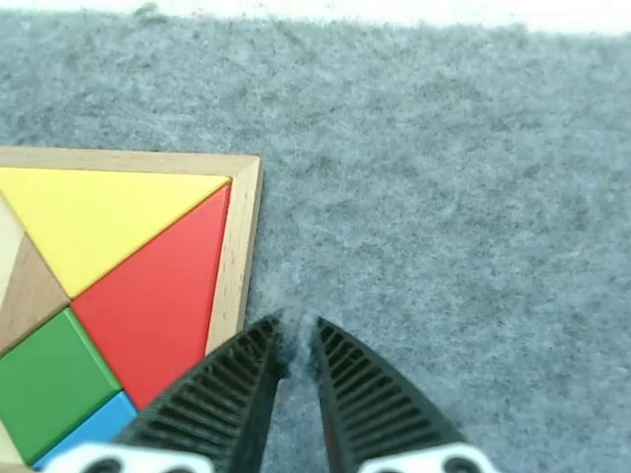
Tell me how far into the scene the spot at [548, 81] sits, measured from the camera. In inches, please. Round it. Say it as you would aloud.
seven inches
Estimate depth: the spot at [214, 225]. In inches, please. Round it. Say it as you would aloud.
six inches
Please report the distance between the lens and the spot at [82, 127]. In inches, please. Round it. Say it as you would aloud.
seven inches
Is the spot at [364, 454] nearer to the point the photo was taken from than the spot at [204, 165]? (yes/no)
yes
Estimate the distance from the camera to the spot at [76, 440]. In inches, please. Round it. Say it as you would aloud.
five inches
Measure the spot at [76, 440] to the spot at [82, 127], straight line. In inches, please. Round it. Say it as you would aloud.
five inches
